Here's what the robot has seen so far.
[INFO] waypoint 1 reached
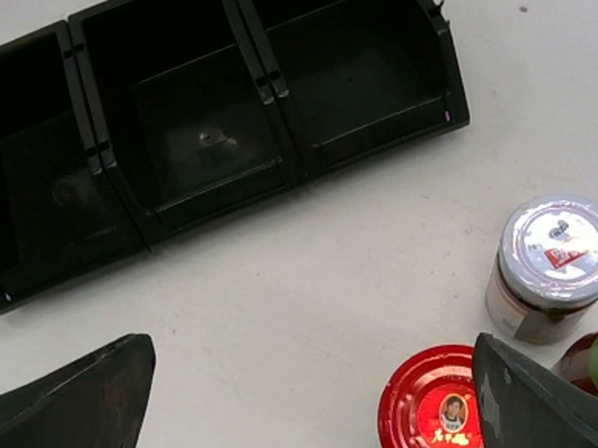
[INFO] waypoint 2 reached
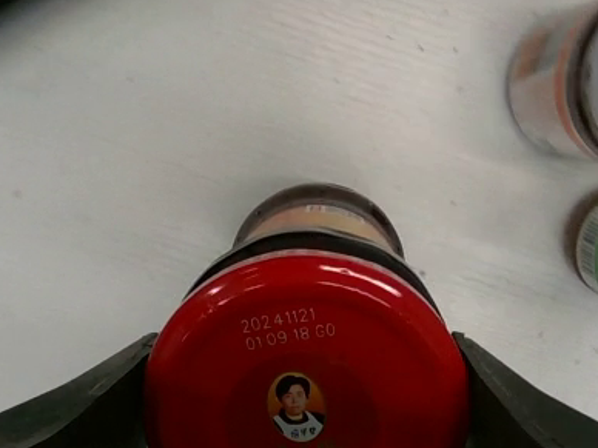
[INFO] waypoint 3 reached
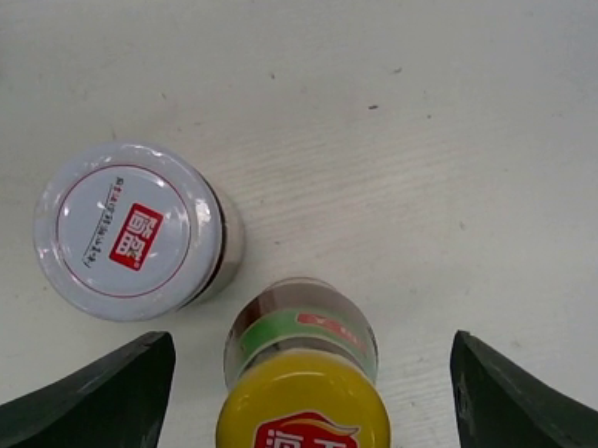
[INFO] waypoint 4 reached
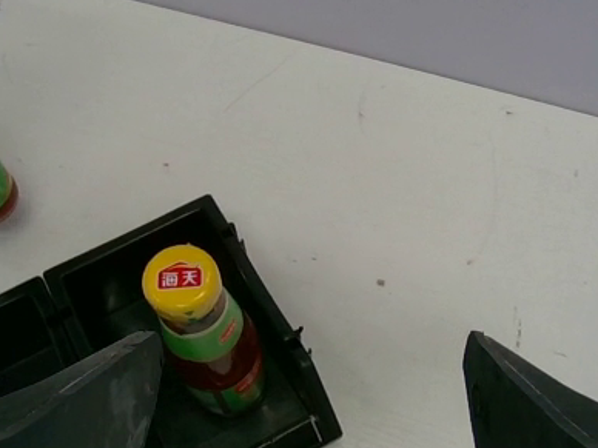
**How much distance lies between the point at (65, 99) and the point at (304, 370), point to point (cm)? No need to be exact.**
36 cm

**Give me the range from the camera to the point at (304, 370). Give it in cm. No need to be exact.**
36 cm

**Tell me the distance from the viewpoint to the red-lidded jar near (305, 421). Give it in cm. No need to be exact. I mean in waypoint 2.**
11 cm

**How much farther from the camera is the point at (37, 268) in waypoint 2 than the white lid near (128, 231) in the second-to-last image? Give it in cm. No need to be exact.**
8 cm

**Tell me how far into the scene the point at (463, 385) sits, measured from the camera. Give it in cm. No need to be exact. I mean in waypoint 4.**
42 cm

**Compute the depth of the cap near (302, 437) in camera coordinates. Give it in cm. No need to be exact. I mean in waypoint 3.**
11 cm

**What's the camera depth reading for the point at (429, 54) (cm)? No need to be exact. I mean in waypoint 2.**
26 cm

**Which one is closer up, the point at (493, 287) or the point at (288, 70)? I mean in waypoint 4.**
The point at (493, 287)

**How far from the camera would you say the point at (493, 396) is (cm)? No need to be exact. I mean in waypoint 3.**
11 cm

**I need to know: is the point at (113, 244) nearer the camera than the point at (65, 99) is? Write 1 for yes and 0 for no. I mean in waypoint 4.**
1

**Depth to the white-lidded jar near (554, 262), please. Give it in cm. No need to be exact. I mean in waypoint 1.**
30 cm

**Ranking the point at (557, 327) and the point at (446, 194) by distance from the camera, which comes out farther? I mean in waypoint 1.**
The point at (446, 194)

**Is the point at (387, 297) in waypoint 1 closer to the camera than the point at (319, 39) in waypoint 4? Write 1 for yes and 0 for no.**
1

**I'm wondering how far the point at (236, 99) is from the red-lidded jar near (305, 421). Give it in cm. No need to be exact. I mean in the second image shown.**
18 cm

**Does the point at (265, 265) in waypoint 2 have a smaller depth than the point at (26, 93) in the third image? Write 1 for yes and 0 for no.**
1

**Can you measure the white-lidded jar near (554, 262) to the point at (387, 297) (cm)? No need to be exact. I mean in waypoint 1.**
13 cm

